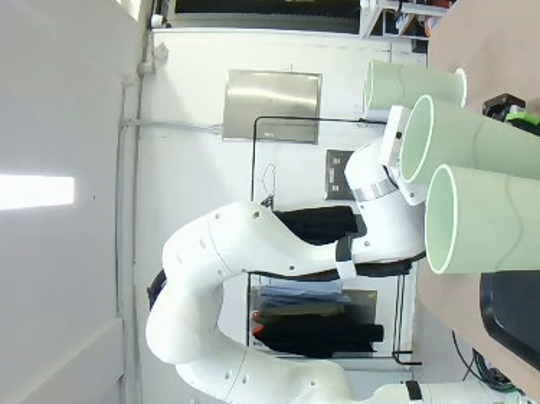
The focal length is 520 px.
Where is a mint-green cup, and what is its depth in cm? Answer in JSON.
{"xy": [488, 222], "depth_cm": 36.8}
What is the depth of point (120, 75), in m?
3.71
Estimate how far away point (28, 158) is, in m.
2.51
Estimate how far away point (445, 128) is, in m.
0.47
